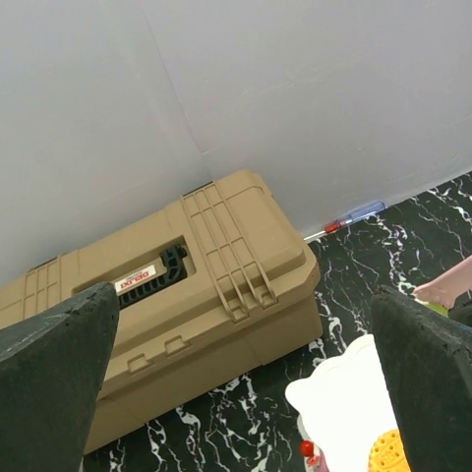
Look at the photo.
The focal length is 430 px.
Q: Give the horizontal offset in the image from the fingertips to the orange biscuit. Reply in plain English.
A: Measured left/right from the fingertips, the orange biscuit sits 9.7 centimeters to the right.
Q: Give the horizontal offset in the image from the fingertips to the tan case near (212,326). Reply in plain English.
A: Measured left/right from the fingertips, the tan case sits 4.1 centimeters to the left.
Q: Along the approach direction, how far must the gripper still advance to reach the tan case? Reply in plain English.
A: The approach depth from the fingertips to the tan case is about 16.0 centimeters.
